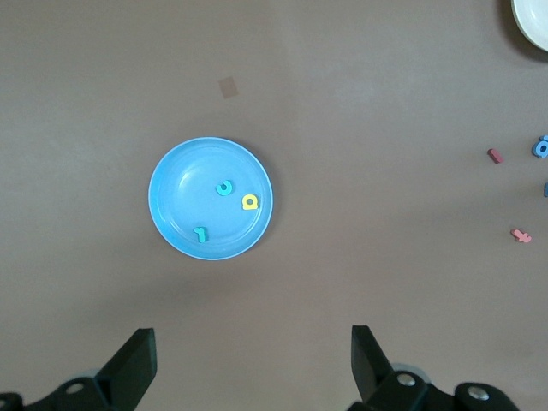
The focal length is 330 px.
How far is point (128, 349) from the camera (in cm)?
12.8
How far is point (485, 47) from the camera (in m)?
0.517
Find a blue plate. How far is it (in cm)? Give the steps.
Position in the image: (211, 218)
Endpoints: (149, 198), (272, 198)
Apparent size = 272 - 149 = 123 px
True size ≈ 19.8 cm
Distance from the camera = focal length × true size / apparent size = 330 × 19.8 / 123 = 53.1 cm
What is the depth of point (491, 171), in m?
0.551
